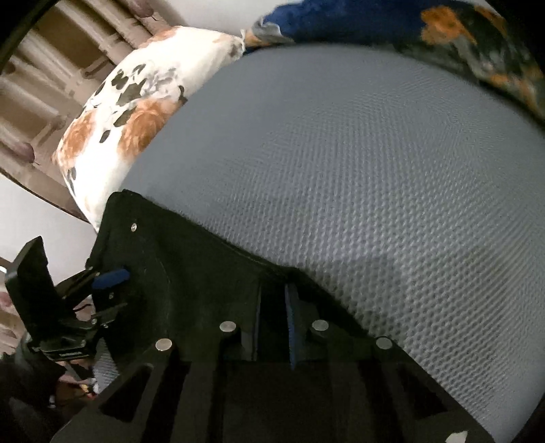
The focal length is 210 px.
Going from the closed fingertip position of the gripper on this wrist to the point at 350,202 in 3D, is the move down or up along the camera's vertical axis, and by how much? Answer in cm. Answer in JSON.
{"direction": "up", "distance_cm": 5.8}

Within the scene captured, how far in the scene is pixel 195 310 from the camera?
0.15m

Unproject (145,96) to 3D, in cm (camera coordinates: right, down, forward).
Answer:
(-29.9, -31.8, 35.7)

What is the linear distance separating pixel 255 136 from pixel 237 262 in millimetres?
148

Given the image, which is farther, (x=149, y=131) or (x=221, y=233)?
(x=149, y=131)

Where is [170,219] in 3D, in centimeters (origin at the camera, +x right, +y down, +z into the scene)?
(-10.7, -1.2, 20.5)

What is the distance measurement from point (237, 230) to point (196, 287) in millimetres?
64

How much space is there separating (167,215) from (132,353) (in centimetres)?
15.8

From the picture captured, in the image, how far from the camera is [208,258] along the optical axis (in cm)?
17.0

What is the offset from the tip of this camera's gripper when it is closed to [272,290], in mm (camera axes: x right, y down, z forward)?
(-1, 2, 1)

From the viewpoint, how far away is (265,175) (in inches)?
7.77

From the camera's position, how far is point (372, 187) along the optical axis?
147 mm

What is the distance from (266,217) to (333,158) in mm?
79

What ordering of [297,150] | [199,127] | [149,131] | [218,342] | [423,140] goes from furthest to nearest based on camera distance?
[149,131]
[199,127]
[297,150]
[423,140]
[218,342]

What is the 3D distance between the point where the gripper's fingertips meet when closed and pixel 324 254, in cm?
4.5

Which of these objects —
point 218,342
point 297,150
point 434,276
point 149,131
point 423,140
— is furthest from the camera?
point 149,131

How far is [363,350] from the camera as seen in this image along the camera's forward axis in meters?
0.07

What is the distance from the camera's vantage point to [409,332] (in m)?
0.10

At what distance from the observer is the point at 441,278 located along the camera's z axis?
10.3 cm

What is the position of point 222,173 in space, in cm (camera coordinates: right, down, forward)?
(-5.5, -6.4, 22.7)

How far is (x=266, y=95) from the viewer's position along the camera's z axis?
251mm

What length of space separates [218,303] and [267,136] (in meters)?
0.18

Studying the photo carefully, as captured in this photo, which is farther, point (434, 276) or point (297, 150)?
point (297, 150)

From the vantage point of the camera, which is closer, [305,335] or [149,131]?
[305,335]

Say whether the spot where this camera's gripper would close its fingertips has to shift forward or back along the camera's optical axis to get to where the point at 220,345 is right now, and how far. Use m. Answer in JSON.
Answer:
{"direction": "back", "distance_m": 0.059}

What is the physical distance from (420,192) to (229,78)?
0.39 m

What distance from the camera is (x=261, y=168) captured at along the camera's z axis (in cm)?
20.3
